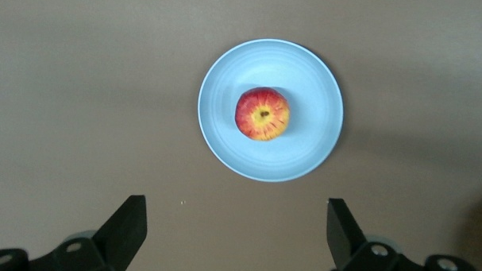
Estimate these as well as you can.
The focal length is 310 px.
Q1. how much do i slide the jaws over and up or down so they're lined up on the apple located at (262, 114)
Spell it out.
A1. one inch to the right, one inch up

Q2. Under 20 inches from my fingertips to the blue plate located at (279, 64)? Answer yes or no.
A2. yes

